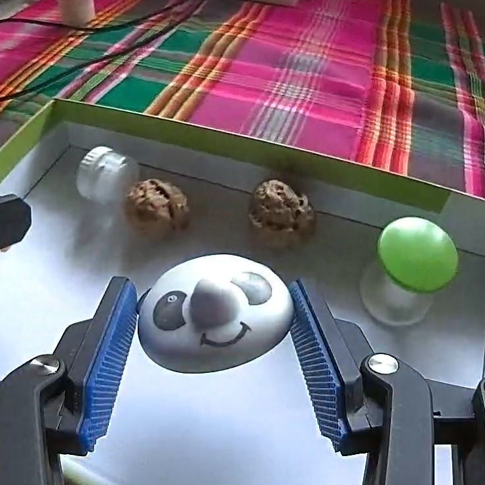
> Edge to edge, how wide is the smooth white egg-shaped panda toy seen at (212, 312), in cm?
4.4 cm
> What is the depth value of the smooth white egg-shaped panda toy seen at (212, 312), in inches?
3.9 in
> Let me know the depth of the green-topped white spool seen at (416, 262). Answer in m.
0.129 m
